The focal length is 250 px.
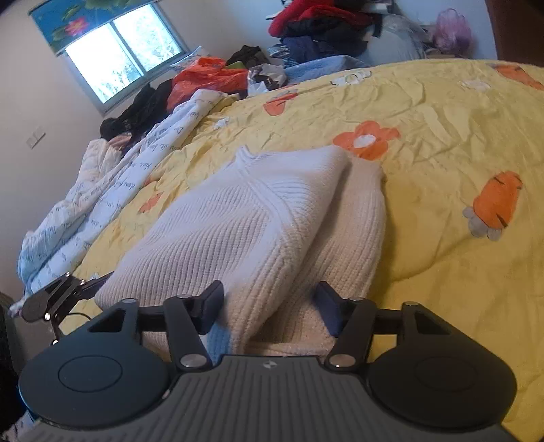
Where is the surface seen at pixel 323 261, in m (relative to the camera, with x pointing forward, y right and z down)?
(0.144, 0.032, 0.020)

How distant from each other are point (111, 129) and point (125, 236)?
79.2 centimetres

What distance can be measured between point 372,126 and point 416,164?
4.49 inches

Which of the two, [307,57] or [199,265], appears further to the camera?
[307,57]

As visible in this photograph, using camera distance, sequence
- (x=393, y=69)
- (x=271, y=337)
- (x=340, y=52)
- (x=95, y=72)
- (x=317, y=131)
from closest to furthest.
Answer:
(x=271, y=337)
(x=317, y=131)
(x=393, y=69)
(x=340, y=52)
(x=95, y=72)

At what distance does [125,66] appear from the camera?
1.698m

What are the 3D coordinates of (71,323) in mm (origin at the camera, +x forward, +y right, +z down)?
(363, -392, 190)

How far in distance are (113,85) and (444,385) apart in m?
2.523

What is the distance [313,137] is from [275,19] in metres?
1.662

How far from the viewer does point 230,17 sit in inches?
78.71

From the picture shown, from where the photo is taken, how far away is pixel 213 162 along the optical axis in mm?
480

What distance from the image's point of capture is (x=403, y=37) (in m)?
1.089

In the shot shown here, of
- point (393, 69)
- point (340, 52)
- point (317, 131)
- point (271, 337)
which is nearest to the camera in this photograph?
point (271, 337)

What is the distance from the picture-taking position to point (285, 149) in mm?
391

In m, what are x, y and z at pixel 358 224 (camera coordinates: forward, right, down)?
(0.160, 0.060, -0.002)

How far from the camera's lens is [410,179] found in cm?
23.0

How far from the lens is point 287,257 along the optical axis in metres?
0.128

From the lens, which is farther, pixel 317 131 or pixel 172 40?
pixel 172 40

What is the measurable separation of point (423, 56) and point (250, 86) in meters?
1.298

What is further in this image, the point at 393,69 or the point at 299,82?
the point at 299,82

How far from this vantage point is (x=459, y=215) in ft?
0.574

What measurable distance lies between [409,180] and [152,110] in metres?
1.119

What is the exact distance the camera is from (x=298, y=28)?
122.3 cm
